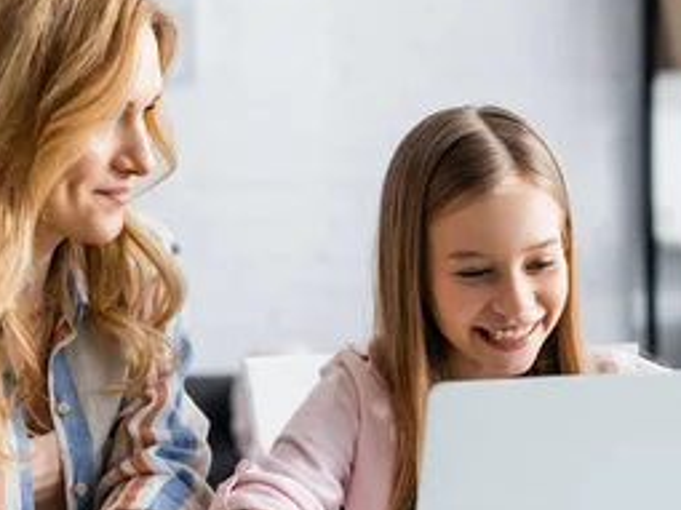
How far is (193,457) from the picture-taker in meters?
1.84

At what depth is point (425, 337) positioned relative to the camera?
193 cm

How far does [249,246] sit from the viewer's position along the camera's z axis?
3.83 metres

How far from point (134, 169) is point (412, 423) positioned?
0.36 m

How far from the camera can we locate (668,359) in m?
4.10

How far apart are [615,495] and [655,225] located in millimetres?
2594

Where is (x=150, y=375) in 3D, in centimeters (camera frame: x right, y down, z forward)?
(-16, 10, 183)

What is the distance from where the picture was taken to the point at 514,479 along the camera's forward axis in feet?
4.70

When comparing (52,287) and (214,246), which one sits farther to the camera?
(214,246)

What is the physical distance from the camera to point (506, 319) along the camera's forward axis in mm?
1840

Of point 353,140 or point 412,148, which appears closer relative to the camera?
point 412,148

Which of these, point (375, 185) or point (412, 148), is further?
point (375, 185)

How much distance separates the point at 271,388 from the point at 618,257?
198cm

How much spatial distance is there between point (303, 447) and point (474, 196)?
0.88ft

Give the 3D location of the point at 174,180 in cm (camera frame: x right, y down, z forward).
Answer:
(-29, -13, 378)

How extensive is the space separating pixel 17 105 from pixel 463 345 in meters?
0.46

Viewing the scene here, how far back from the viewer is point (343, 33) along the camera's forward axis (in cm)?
385

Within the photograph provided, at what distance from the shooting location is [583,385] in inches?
56.3

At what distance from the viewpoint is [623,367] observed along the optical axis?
1983 mm

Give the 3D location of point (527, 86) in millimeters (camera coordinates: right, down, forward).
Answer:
(349, -314, 3952)

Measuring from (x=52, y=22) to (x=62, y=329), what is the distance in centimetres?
27
